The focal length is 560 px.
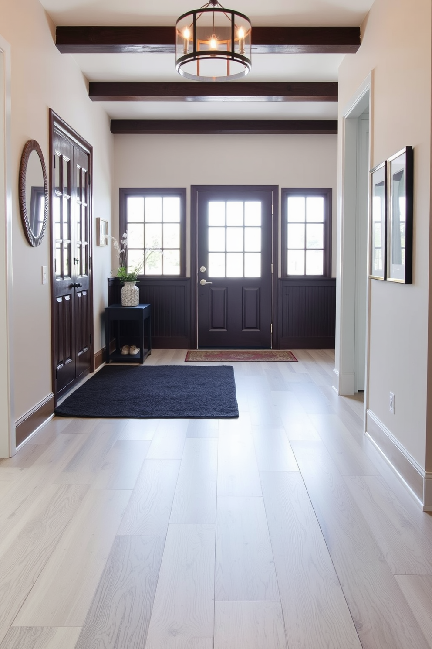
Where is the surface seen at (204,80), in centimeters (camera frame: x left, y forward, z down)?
(7, 337, -146)

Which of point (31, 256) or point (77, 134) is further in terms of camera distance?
point (77, 134)

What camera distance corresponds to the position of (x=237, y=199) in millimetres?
7344

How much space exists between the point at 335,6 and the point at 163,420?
125 inches

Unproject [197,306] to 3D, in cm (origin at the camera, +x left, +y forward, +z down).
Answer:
(25, 739, -23)

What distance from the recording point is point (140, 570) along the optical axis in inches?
81.5

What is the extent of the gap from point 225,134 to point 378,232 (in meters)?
4.19

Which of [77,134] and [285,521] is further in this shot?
[77,134]

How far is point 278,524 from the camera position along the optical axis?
2449 mm

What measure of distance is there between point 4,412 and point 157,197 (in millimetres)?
4641

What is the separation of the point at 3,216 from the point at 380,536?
8.43ft

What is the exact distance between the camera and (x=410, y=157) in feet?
9.32

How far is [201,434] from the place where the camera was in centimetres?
374

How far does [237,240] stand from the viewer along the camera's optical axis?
7.38 meters

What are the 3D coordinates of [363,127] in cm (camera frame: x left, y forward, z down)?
(-125, 474, -166)

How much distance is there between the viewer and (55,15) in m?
4.15

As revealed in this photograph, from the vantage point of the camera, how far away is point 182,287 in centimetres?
736

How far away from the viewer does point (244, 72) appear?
3.23 m

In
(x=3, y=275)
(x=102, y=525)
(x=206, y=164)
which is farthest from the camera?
(x=206, y=164)

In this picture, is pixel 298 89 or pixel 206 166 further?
pixel 206 166

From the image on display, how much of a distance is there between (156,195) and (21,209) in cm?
398

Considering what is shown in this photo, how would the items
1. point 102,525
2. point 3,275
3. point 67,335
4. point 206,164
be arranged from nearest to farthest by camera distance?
point 102,525, point 3,275, point 67,335, point 206,164

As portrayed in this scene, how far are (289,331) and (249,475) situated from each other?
14.9 feet
